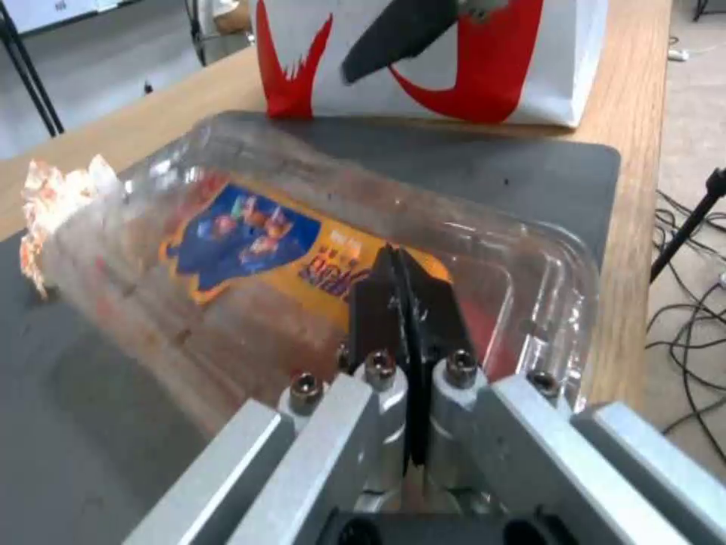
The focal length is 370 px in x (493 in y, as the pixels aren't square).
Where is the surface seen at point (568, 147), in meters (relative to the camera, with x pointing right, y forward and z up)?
(0.133, 0.237, 0.062)

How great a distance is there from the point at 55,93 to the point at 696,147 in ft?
11.273

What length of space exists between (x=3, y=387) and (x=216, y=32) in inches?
78.00

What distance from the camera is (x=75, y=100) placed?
7.458ft

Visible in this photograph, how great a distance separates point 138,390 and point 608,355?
192 mm

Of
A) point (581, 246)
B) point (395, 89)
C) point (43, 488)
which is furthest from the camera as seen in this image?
point (395, 89)

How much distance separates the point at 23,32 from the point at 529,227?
269.0cm

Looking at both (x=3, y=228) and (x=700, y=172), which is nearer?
(x=3, y=228)

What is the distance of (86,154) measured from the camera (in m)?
0.410

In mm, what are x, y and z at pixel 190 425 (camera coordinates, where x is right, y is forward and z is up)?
(-69, 144, -45)

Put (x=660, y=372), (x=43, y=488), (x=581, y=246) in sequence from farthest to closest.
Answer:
1. (x=660, y=372)
2. (x=581, y=246)
3. (x=43, y=488)

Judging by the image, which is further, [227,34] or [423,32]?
[227,34]

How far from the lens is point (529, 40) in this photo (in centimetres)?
22.6

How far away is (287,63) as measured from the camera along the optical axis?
31.4 cm

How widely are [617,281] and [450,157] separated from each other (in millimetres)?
125

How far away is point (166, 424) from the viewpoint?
0.480ft

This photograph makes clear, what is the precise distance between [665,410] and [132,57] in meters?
3.140

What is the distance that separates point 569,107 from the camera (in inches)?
9.54

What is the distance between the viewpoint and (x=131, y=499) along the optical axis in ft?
0.416

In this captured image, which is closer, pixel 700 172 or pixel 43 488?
pixel 43 488

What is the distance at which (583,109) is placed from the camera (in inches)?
10.20

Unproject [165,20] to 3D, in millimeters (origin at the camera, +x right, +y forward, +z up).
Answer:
(-1428, 2619, 1372)

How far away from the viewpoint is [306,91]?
0.322 metres
